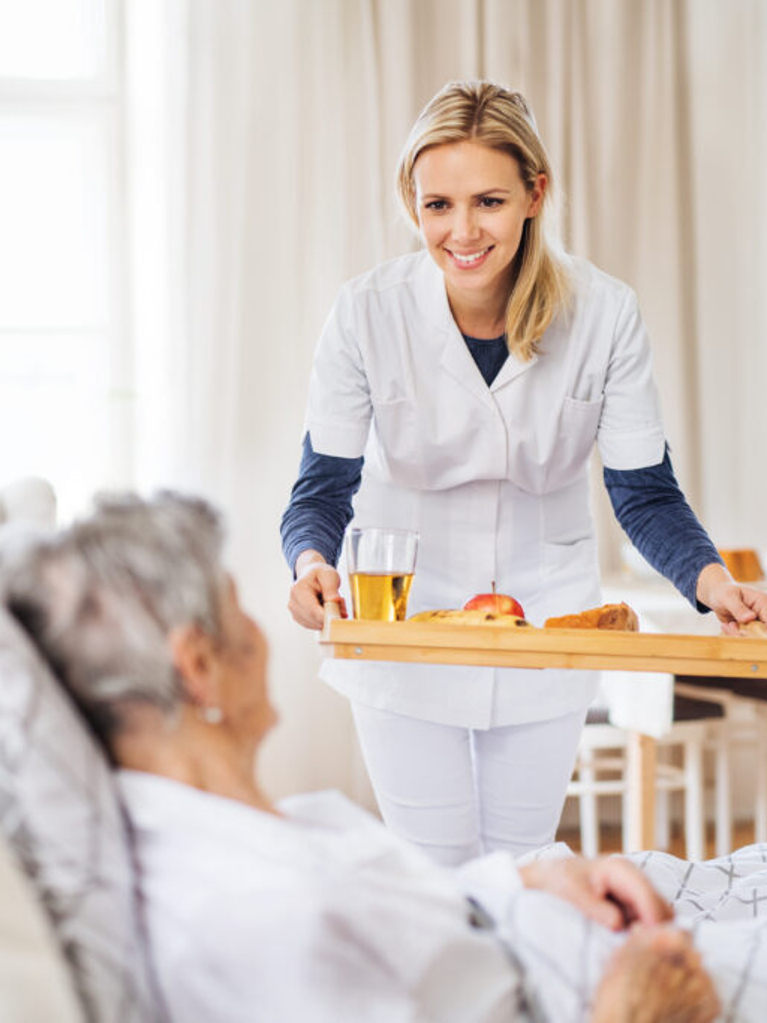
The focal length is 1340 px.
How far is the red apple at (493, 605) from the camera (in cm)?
177.9
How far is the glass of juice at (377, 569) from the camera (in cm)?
173.5
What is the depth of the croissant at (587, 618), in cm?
174.3
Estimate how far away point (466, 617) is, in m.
1.687
